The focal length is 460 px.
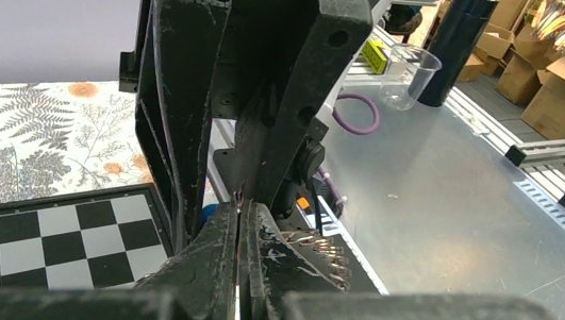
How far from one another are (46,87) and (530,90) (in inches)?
124.10

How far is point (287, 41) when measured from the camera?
0.16 m

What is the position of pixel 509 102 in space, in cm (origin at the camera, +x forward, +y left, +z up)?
(311.2, -148.9, 38.1)

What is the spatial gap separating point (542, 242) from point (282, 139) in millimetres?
587

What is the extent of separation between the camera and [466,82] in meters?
3.25

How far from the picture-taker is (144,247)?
435 mm

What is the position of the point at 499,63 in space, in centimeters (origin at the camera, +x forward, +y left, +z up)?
(338.4, -155.5, 69.8)

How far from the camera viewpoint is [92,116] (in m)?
0.60

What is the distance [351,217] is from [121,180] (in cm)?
28.1

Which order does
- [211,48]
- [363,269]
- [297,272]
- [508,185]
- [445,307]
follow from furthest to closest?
[508,185] → [363,269] → [211,48] → [297,272] → [445,307]

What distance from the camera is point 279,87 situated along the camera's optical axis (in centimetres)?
16.4

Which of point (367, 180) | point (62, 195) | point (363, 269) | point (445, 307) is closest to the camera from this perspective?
point (445, 307)

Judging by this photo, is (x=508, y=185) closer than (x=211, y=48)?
No

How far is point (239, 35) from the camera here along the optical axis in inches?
6.30

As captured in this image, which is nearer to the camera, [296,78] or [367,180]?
[296,78]

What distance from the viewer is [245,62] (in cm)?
17.5

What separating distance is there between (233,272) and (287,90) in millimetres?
85

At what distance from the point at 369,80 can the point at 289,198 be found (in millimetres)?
455

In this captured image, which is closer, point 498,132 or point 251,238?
point 251,238

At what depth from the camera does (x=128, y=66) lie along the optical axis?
0.669 ft

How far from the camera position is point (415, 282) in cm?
51.6

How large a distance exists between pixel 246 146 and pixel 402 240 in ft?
1.35

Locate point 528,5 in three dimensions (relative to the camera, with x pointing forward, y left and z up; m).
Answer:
(3.294, -1.714, 1.082)
